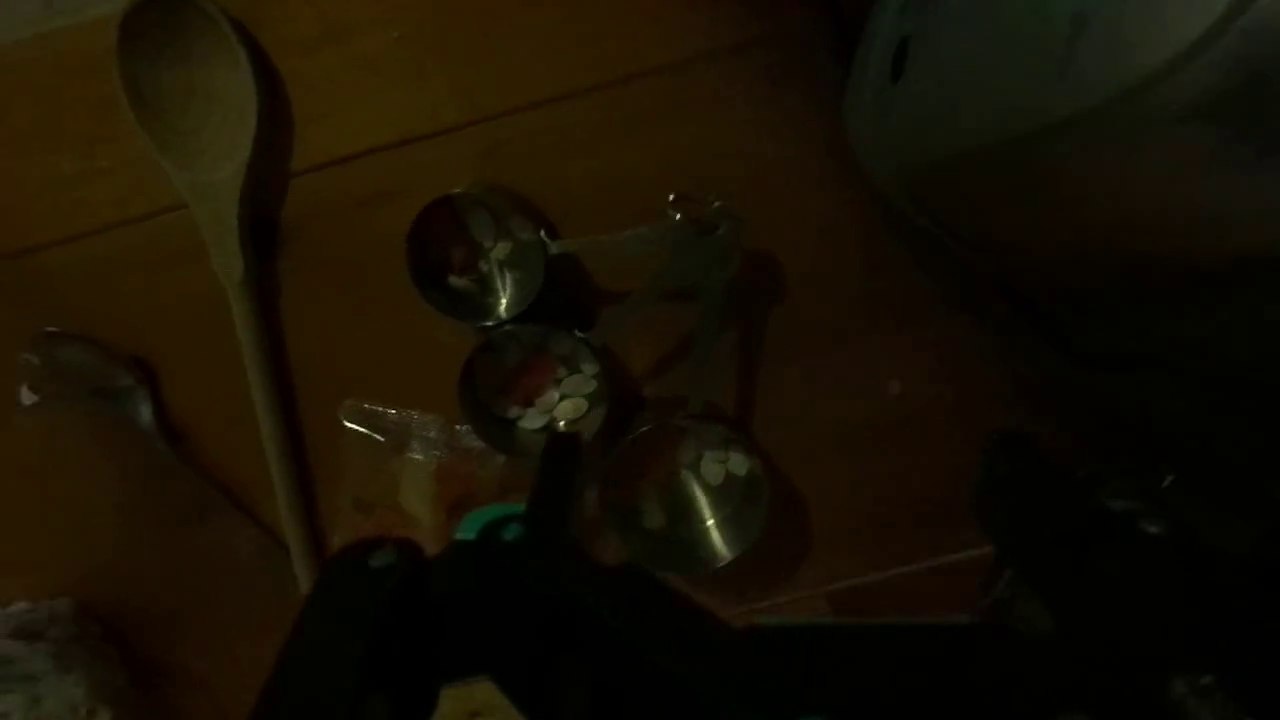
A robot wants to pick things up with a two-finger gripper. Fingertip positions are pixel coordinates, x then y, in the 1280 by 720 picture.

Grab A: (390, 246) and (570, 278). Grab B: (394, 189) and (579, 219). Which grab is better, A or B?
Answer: A

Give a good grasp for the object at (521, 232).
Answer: [[393, 252], [577, 304]]

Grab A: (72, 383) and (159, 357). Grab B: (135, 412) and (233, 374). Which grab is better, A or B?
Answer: A

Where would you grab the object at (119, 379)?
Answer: [[48, 376], [180, 365]]

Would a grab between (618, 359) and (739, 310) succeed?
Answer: No

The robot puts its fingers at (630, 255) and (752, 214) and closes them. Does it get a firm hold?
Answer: Yes

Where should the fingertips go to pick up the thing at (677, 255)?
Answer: [[633, 282], [759, 227]]

